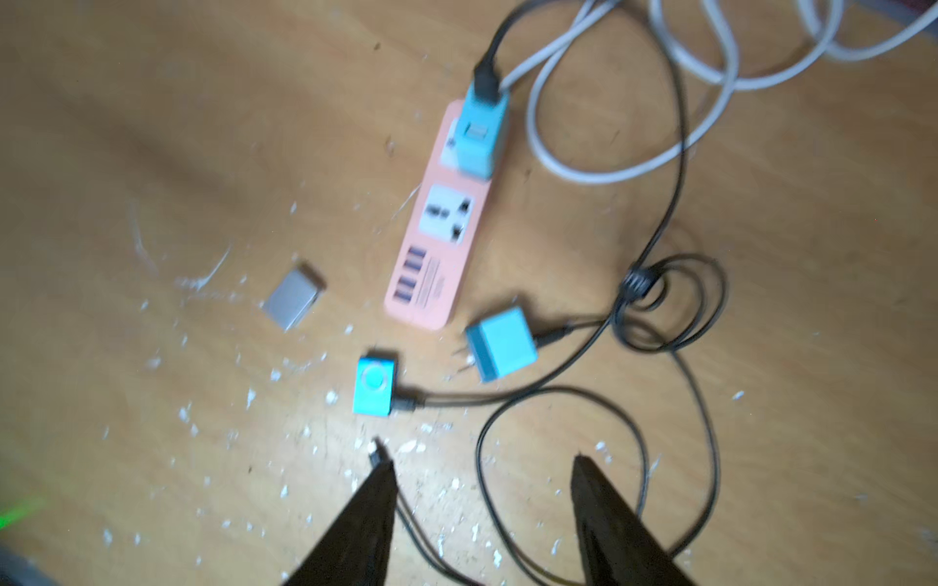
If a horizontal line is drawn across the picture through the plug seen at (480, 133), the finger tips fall below it.
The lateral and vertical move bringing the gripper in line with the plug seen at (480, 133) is 0.2 centimeters to the right and 7.9 centimeters up.
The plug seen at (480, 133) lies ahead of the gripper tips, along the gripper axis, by 14.8 centimeters.
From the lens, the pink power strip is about 23.9 centimeters away.
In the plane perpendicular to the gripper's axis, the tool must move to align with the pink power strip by 1.9 centimeters to the left and 3.7 centimeters up.
